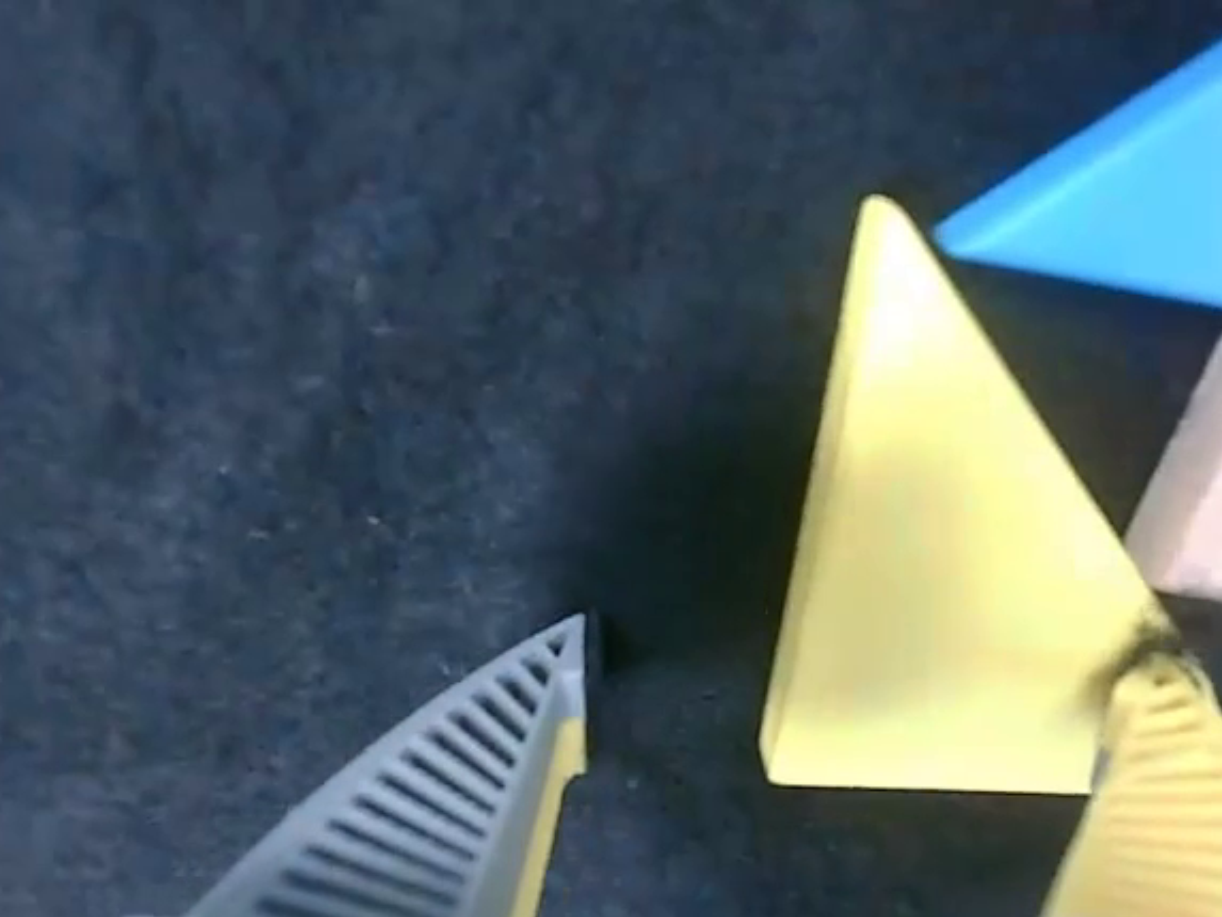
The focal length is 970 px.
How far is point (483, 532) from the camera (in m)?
0.11
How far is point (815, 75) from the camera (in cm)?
8.9
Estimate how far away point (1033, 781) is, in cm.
12.8
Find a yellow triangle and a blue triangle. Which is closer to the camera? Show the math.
Yellow triangle: at (971, 598), depth ≈ 11.4 cm
Blue triangle: at (1203, 192), depth ≈ 8.9 cm
Compare the depths: 8.9 < 11.4
Closer: blue triangle
